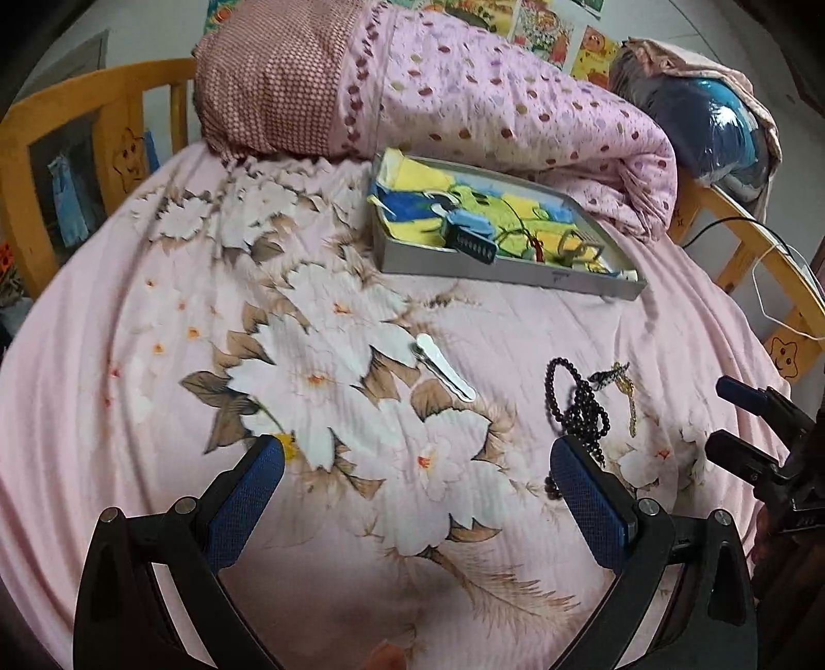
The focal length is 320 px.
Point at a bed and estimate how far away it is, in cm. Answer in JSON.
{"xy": [154, 319], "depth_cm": 17.4}
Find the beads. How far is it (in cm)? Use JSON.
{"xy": [582, 407], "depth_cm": 21.4}
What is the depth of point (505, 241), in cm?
35.7
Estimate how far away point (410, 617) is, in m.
0.109
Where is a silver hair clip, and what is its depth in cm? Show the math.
Pixel: (443, 365)
Opposite edges: (415, 337), (468, 402)
Size in the image = √((468 - 415)² + (402 - 337)²) = 84 px
True size ≈ 5.7 cm
Depth = focal length × true size / size in the image = 320 × 5.7 / 84 = 21.7 cm
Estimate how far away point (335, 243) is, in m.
0.283
